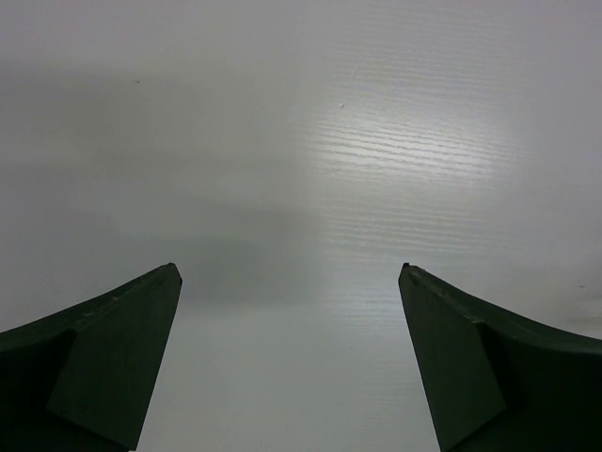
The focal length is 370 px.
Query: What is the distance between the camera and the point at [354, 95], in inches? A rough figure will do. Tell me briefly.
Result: The point at [354, 95] lies at roughly 9 in from the camera.
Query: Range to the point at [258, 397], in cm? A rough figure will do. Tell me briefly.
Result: The z-distance from the camera to the point at [258, 397] is 26 cm.
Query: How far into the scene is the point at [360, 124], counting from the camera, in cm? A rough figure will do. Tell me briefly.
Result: Looking through the camera, the point at [360, 124] is about 23 cm away.
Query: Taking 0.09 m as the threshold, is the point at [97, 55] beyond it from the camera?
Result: yes
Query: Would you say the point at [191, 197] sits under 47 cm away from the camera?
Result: yes
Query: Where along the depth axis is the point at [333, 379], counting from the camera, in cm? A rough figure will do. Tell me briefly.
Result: From the lens, the point at [333, 379] is about 26 cm away.
